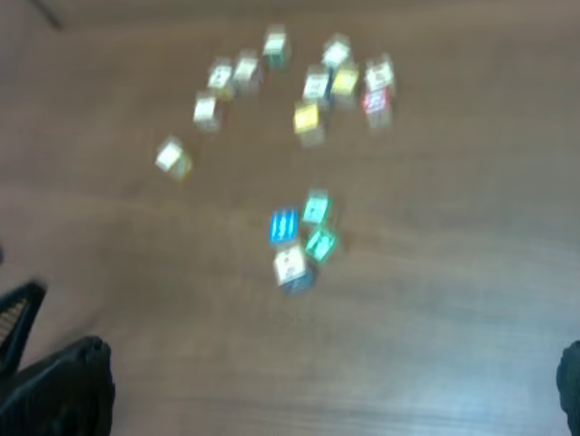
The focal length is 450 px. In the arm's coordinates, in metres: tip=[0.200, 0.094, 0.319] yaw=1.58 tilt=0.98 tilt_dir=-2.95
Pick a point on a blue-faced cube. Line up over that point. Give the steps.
Blue-faced cube: at (283, 221)
Going straight down, the gripper lands at: (450, 433)
Offset right in the picture: about -0.155 m
Offset up in the picture: about 0.206 m
Picture right, in the arm's axes = (cos(yaw), sin(yaw)) = (cos(1.58), sin(1.58)) = (-0.009, 1.000)
Picture up, in the arm's axes = (-sin(yaw), cos(yaw)) = (-1.000, -0.009)
Move = offset right * picture right + offset up * picture up = -0.155 * (-0.009, 1.000) + 0.206 * (-1.000, -0.009) = (-0.205, -0.157) m
Target = tip + move = (0.200, 0.094) + (-0.205, -0.157) = (-0.005, -0.063) m
Length of the move = sqrt((-0.205)^2 + (-0.157)^2) = 0.258 m
Lined up already (within 0.02 m)? 0.258 >= 0.02, so no
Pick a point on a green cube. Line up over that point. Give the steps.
Green cube: at (317, 207)
Going straight down, the gripper lands at: (450, 433)
Offset right in the picture: about -0.117 m
Offset up in the picture: about 0.218 m
Picture right, in the arm's axes = (cos(yaw), sin(yaw)) = (cos(1.58), sin(1.58)) = (-0.009, 1.000)
Picture up, in the arm's axes = (-sin(yaw), cos(yaw)) = (-1.000, -0.009)
Move = offset right * picture right + offset up * picture up = -0.117 * (-0.009, 1.000) + 0.218 * (-1.000, -0.009) = (-0.217, -0.119) m
Target = tip + move = (0.200, 0.094) + (-0.217, -0.119) = (-0.017, -0.025) m
Length of the move = sqrt((-0.217)^2 + (-0.119)^2) = 0.247 m
Lined up already (within 0.02 m)? 0.247 >= 0.02, so no
